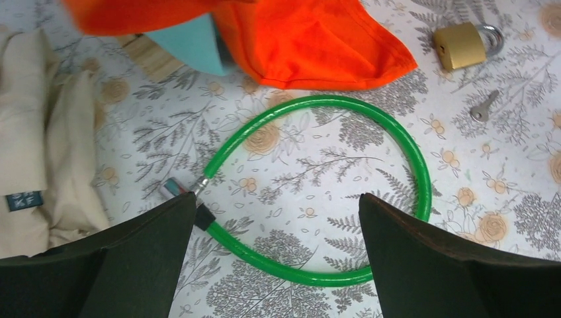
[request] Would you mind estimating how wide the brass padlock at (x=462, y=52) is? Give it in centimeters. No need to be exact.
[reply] 5 cm
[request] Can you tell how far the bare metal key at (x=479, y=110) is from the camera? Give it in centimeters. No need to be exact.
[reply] 30 cm
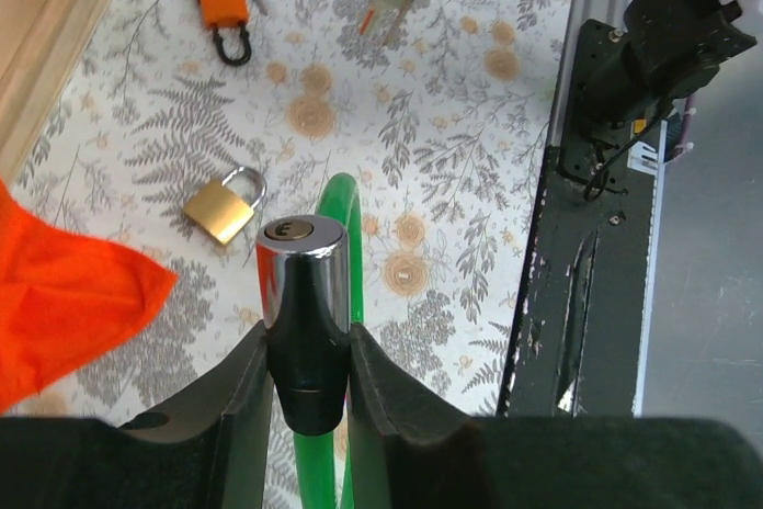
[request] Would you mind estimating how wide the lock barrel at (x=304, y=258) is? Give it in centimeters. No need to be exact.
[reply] 2 cm
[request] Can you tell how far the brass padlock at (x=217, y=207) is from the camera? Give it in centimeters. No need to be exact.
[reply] 39 cm
